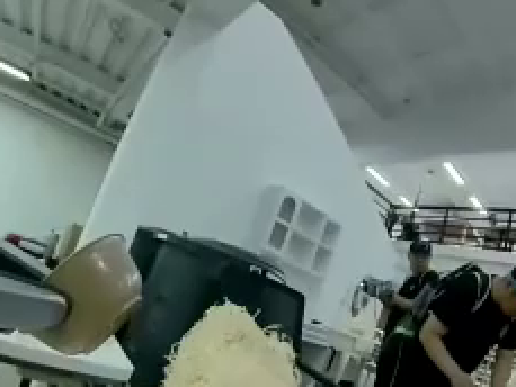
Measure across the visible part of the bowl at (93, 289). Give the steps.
Actual size ≈ 9.0 cm
Edge pixels: (40, 339), (131, 259)
Size in pixels = sqrt((131 - 40)^2 + (339 - 259)^2) = 121 px
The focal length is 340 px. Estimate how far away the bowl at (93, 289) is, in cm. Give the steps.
Depth = focal length * actual size / size in pixels = 340 * 9.0 / 121 = 25.3 cm
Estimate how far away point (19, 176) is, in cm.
437.6
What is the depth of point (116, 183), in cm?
184.2
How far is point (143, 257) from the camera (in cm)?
205.0
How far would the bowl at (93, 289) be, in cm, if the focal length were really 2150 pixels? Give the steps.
Depth = focal length * actual size / size in pixels = 2150 * 9.0 / 121 = 159.9 cm
